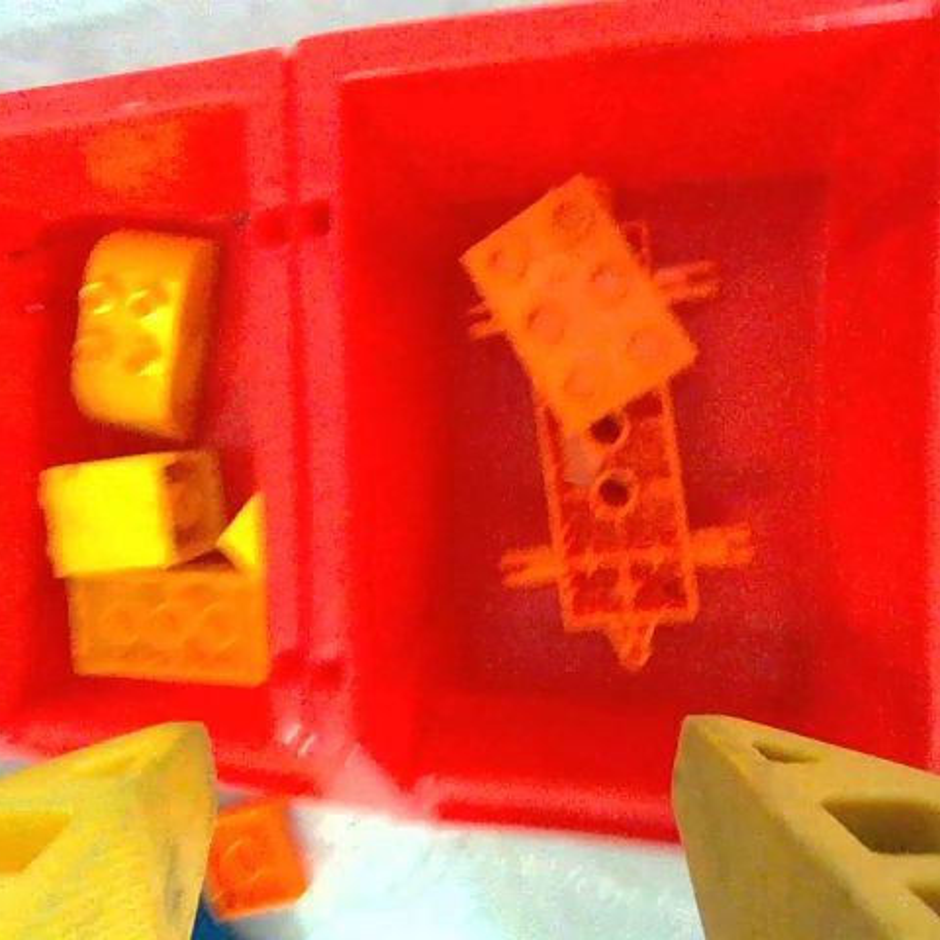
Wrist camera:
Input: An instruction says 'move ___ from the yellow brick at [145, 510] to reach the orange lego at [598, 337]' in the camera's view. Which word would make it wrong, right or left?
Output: Left.
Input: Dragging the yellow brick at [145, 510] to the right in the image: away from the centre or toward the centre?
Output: Toward the centre.
